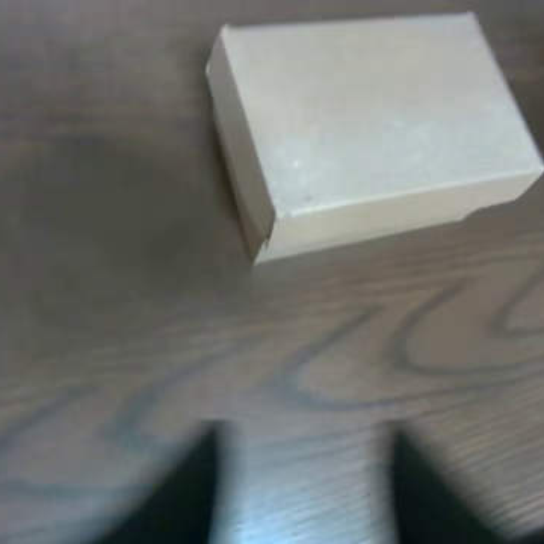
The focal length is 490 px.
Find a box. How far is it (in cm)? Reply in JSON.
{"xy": [377, 141], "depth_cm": 30.6}
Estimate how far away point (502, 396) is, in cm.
39.4
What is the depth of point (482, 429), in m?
0.38
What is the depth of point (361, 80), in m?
0.32
